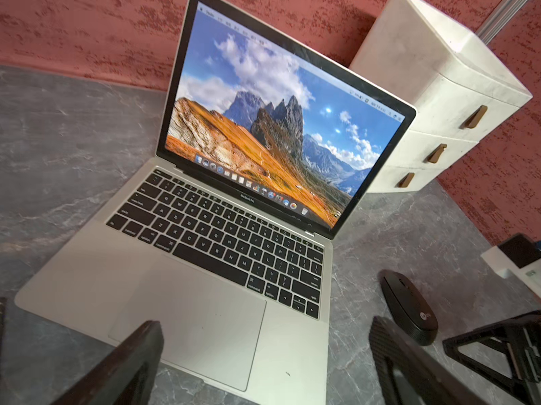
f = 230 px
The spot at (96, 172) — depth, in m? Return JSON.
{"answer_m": 0.297}
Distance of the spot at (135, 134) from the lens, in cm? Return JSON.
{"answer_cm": 35.9}
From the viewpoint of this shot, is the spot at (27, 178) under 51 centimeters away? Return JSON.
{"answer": true}
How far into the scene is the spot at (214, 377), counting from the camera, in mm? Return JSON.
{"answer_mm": 214}
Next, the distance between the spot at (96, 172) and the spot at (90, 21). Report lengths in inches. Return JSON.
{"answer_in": 10.1}
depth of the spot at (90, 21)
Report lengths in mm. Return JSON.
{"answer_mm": 364}
